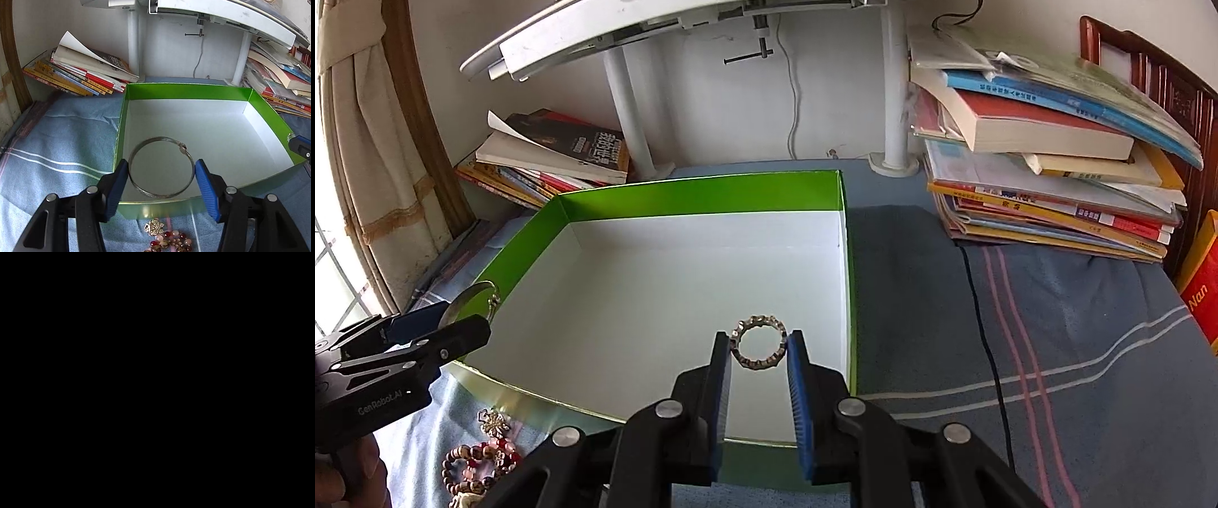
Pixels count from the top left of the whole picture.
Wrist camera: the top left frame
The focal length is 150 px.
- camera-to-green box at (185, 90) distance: 266 mm
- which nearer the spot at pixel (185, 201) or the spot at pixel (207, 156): the spot at pixel (185, 201)
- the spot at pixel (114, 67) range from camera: 331 mm
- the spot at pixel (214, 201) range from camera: 64 mm
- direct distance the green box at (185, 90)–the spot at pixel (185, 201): 206 mm
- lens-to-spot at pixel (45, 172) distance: 185 mm
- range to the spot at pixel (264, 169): 199 mm
